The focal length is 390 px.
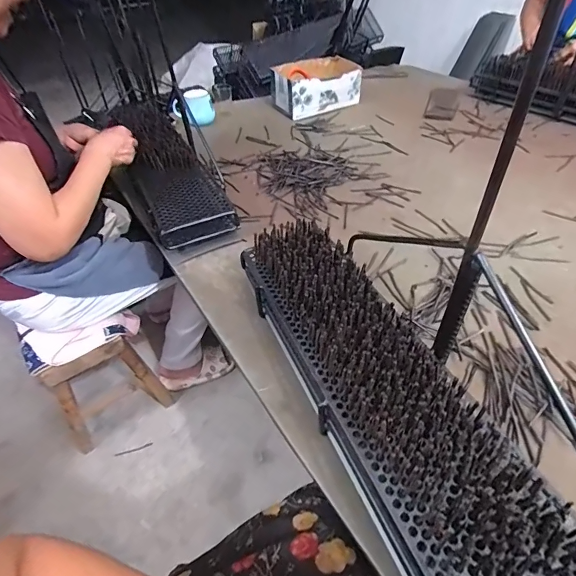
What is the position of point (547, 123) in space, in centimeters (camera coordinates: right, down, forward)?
(73.9, -46.7, 109.6)

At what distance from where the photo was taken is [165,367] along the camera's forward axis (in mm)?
1072

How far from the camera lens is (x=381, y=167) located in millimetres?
983

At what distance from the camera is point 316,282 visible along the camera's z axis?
510 mm

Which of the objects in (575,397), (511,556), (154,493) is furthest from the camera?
(154,493)

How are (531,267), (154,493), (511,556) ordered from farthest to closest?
(154,493)
(531,267)
(511,556)

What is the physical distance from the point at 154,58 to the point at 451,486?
1.549 meters

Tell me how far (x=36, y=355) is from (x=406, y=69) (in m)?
1.565

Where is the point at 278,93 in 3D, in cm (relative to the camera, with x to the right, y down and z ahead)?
(-3.0, -64.8, 128.7)

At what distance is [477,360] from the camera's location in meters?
0.541

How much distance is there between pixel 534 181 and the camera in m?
0.899

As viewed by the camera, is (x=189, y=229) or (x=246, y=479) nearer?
(x=189, y=229)

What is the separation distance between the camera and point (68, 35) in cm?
189.9

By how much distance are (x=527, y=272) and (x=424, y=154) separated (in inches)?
18.62

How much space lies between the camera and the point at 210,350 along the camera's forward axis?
1092 millimetres

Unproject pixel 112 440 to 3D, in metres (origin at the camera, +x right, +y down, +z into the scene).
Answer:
(-0.461, 0.400, 1.012)

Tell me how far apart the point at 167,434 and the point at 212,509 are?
0.750ft

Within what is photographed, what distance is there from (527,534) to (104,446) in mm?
980

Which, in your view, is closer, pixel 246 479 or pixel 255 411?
pixel 246 479

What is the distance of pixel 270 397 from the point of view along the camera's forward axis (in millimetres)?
530

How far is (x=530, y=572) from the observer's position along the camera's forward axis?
0.299 m

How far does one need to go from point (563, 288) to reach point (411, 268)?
240 millimetres

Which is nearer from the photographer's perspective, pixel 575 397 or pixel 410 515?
pixel 410 515
